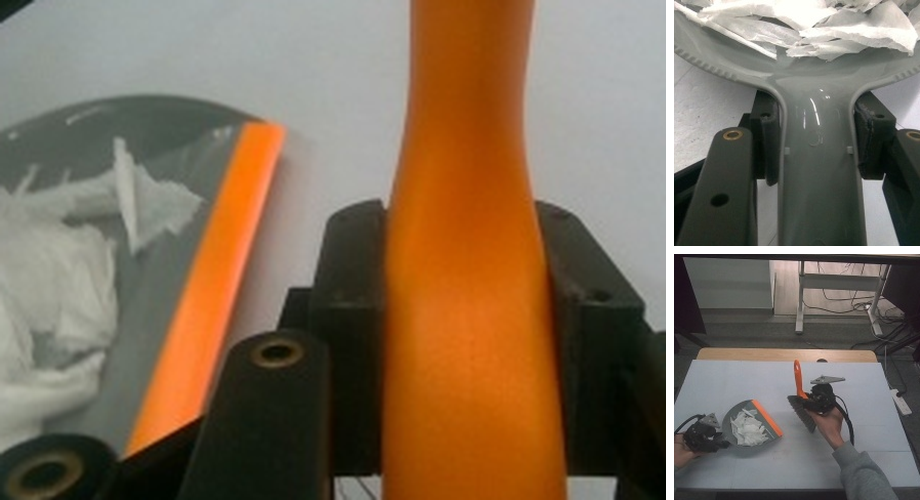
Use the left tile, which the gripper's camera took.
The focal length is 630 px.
direct distance the dustpan at 158,277–the surface at 190,370:
6.0 centimeters
range to the surface at 425,291:
8.2 centimeters
estimated depth of the dustpan at 158,277:
26.0 centimeters
the surface at 312,411 depth:
6.3 centimeters
the surface at 664,150 range from camera:
22.3 centimeters
the surface at 205,9 or the surface at 542,362 farther away:
the surface at 205,9
